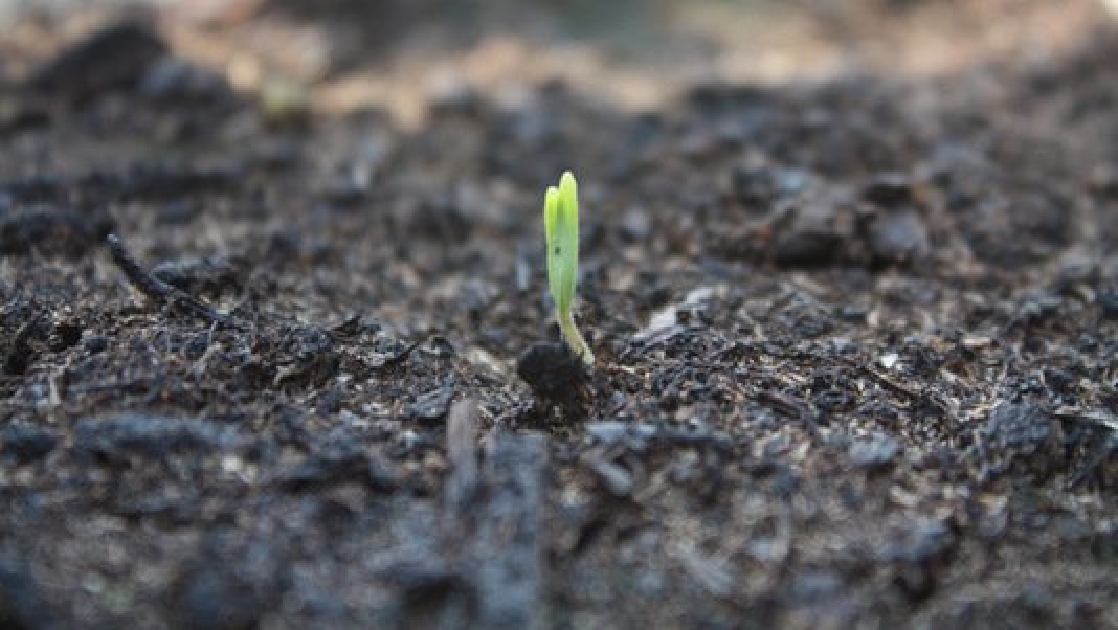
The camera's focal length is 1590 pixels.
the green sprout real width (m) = 0.004
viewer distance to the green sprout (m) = 0.206
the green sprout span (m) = 0.024
